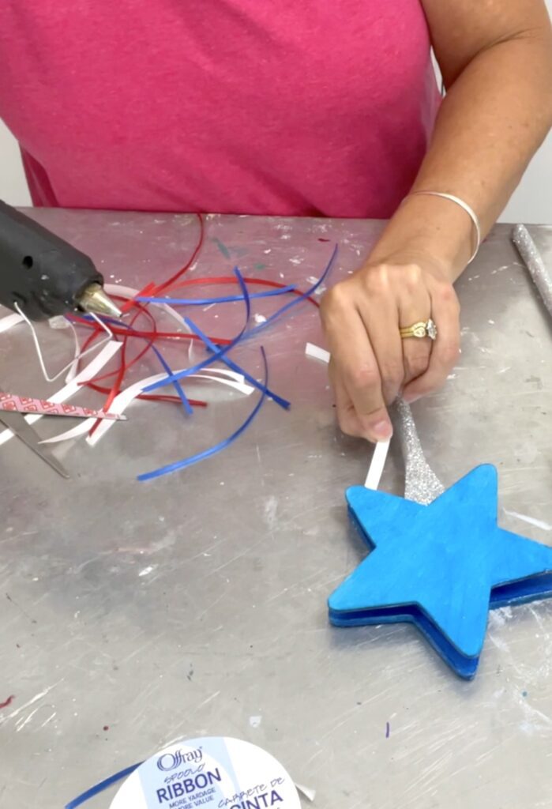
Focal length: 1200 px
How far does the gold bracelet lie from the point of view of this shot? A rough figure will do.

0.77 m

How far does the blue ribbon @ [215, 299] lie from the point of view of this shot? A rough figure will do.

0.83 m

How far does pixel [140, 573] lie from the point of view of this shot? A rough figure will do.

0.68 m

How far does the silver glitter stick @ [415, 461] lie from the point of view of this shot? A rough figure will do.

0.71 m

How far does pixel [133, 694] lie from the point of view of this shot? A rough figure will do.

0.63 m

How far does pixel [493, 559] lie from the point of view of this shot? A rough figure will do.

0.65 m

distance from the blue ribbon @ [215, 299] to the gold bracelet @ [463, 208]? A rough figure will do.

0.18 m

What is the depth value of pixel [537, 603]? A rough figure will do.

0.66 m

